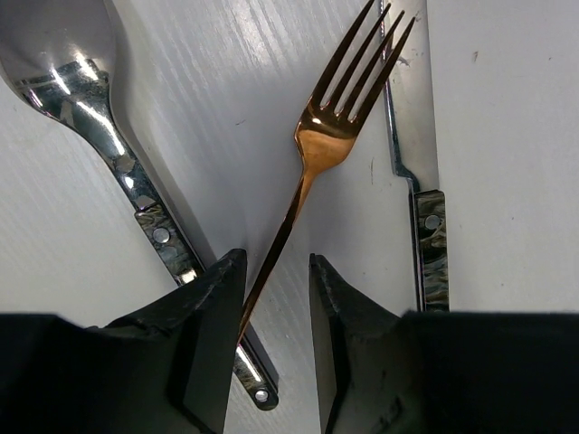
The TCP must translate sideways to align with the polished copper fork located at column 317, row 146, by 17 mm to the right.
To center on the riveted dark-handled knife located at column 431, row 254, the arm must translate right.
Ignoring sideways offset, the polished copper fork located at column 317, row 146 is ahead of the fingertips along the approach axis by 29 mm.
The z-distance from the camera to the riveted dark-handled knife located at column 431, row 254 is 153 mm.
